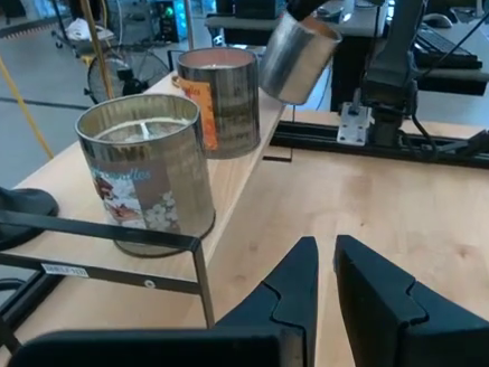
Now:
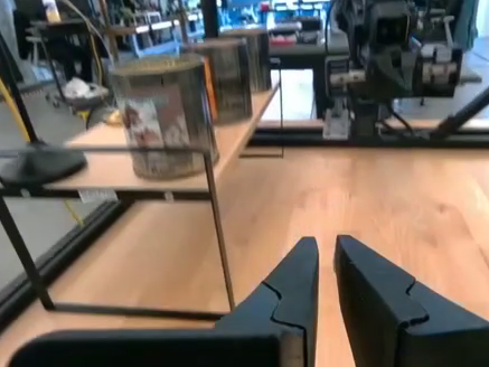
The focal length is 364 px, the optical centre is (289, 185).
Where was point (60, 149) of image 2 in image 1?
[24, 198]
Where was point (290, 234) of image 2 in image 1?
hidden
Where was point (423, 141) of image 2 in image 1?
[449, 158]
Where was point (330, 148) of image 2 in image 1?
[344, 154]
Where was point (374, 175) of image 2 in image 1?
[390, 197]
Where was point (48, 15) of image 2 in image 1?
out of view
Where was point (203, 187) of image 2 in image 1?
[191, 280]
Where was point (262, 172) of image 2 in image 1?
[267, 182]
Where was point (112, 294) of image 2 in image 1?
hidden
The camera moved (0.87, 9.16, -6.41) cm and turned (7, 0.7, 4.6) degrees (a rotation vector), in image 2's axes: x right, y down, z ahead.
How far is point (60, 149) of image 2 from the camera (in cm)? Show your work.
Same point in image 1: (24, 198)
Lens distortion: small
With the camera's turn undone = (24, 198) rotated by (-7, -0.7, -4.6) degrees = (17, 265)
Shift in y = 265 - 149 = 116 px
Pixels from centre = 265 - 185 = 80 px
Depth = (focal length × move down - pixels from centre × move ahead) / shift = (364 × 9.16 - 80 × (-6.41)) / 116 = (3334.24 - (-512.8)) / 116 = 3847.04 / 116 = 33.2 cm
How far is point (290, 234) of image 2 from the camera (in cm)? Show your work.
Same point in image 1: hidden, so can't triangulate
Depth by eye ≈ 47.9 cm
